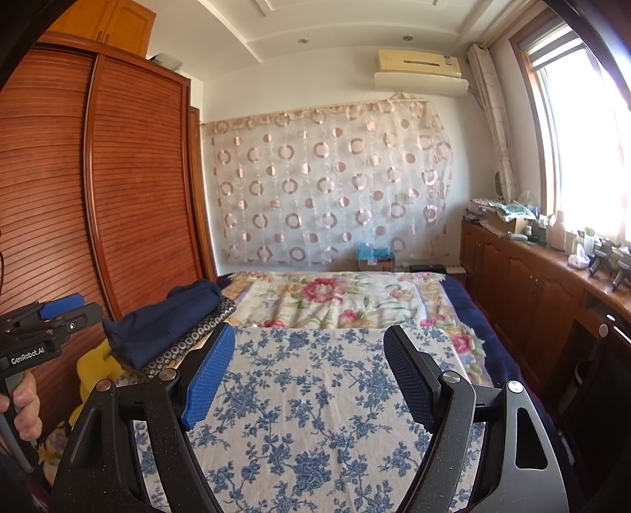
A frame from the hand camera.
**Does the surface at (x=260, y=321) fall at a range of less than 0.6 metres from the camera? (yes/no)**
no

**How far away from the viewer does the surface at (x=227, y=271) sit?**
2.43 metres

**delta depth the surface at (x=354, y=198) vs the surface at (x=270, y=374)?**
1.62 metres

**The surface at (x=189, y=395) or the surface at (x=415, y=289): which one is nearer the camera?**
the surface at (x=189, y=395)

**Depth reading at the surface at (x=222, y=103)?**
1.93 metres

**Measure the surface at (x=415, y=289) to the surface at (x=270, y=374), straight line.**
1.07 metres

